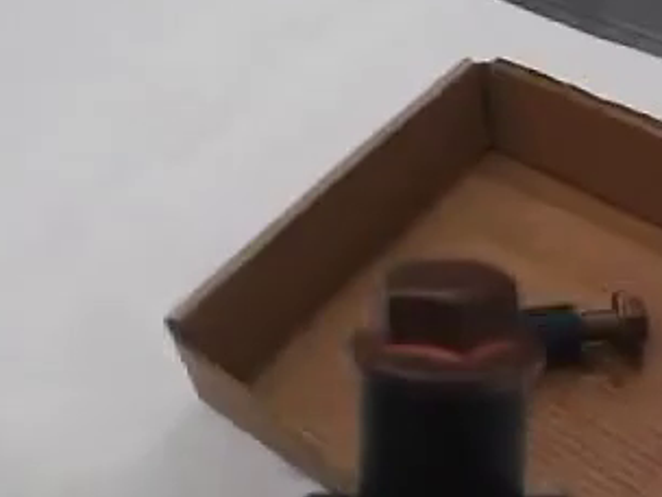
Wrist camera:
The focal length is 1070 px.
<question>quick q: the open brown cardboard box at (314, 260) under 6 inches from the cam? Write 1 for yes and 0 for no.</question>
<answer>0</answer>
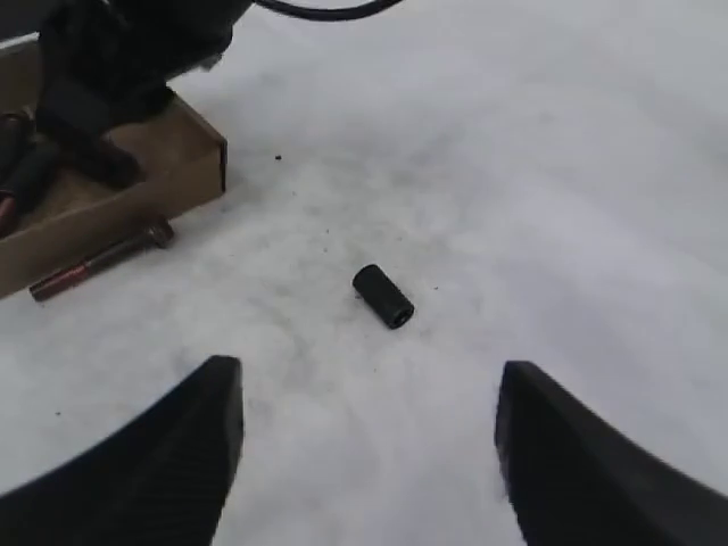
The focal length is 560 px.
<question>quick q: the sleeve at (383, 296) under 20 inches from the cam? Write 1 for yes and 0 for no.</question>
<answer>1</answer>
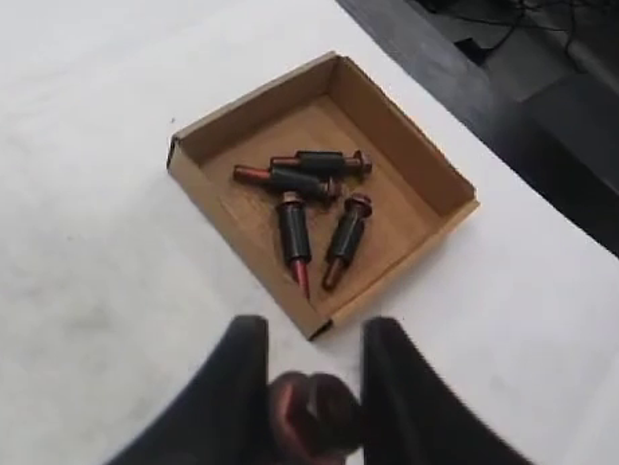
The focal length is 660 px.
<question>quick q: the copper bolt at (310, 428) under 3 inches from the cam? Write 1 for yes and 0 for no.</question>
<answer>0</answer>
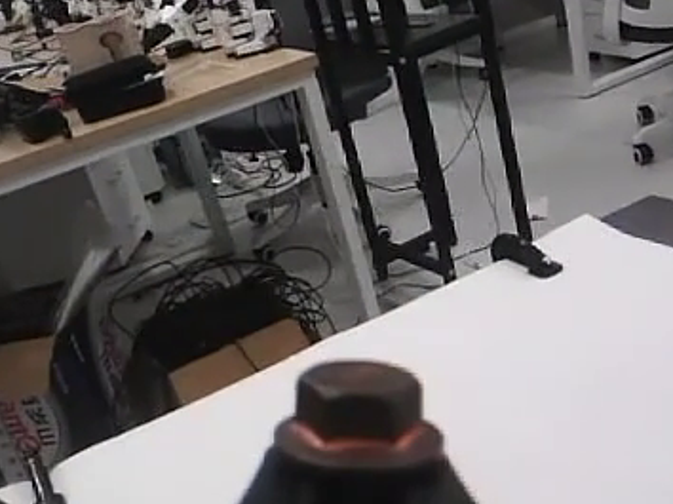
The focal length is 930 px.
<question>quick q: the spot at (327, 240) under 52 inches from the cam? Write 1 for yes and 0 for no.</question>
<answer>0</answer>
